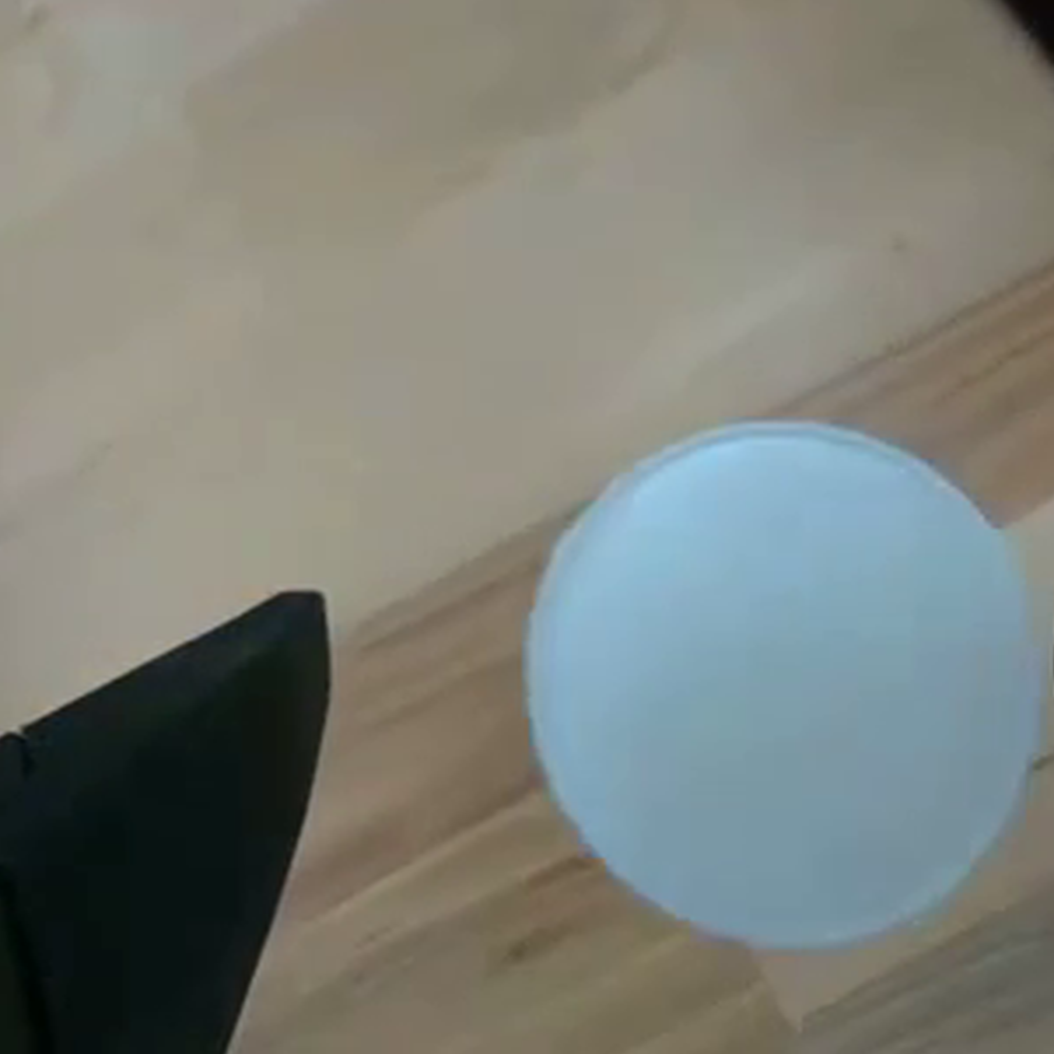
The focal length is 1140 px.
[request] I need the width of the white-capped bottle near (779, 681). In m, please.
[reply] 0.046
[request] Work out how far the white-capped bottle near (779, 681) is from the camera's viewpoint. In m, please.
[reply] 0.101
